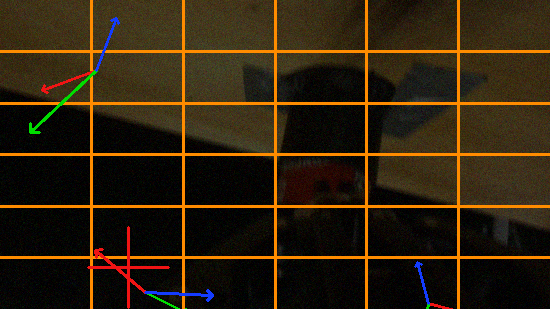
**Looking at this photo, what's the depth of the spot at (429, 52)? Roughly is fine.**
191mm

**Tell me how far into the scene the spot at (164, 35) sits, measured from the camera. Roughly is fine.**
226mm

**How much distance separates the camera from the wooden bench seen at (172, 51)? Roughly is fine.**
247mm

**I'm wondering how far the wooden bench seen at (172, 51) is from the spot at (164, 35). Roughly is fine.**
21mm

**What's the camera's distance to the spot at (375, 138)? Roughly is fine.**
247mm

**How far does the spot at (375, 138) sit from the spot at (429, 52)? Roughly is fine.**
76mm

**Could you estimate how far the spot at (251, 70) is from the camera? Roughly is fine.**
257mm

